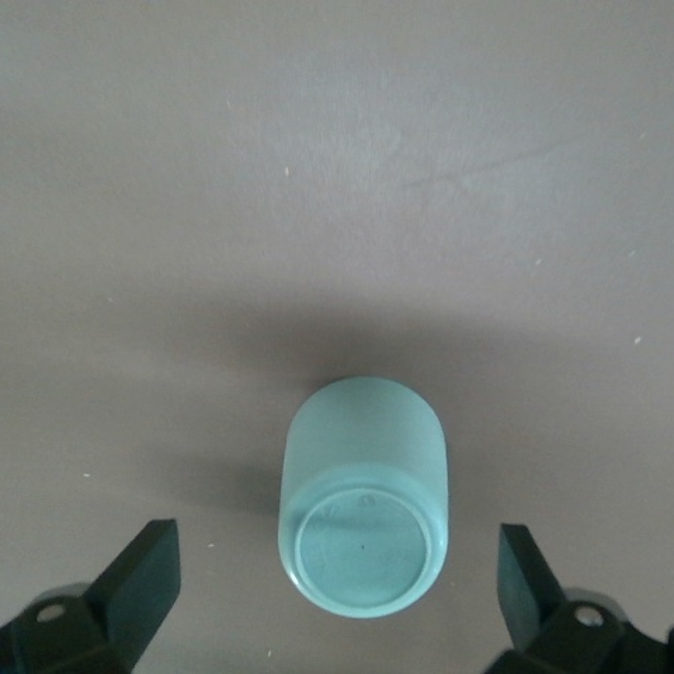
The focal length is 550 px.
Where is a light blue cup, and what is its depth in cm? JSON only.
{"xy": [365, 466], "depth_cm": 17.7}
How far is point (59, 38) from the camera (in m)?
0.23
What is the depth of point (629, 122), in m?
0.23
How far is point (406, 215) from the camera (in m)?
0.24
